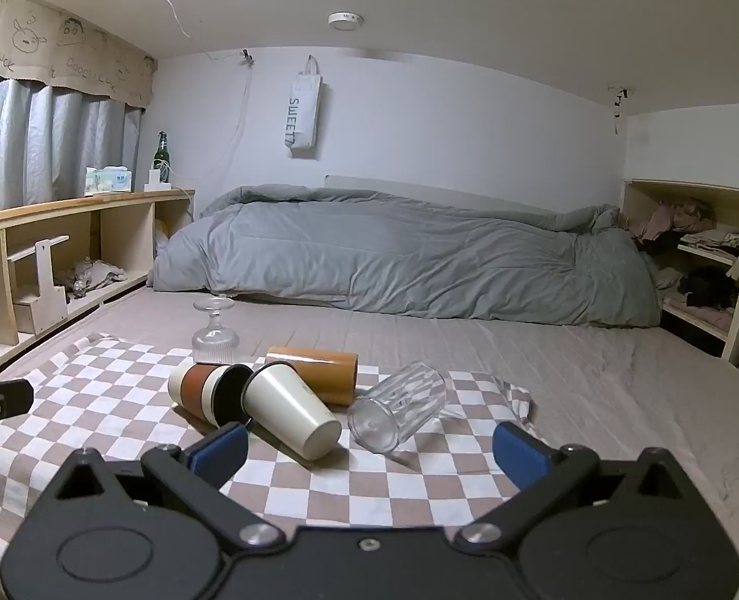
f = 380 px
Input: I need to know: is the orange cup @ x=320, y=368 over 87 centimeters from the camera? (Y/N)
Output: N
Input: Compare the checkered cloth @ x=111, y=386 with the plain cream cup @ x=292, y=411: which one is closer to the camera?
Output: plain cream cup
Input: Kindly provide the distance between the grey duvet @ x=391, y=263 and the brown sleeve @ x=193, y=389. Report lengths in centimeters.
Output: 87.0
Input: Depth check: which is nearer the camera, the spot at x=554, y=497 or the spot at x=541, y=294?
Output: spot at x=554, y=497
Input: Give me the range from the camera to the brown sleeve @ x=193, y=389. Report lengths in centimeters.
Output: 40.3
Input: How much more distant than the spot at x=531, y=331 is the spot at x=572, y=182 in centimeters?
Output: 37.8
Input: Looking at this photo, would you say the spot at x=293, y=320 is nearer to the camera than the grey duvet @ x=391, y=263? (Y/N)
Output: Y
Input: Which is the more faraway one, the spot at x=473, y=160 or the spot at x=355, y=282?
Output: spot at x=473, y=160
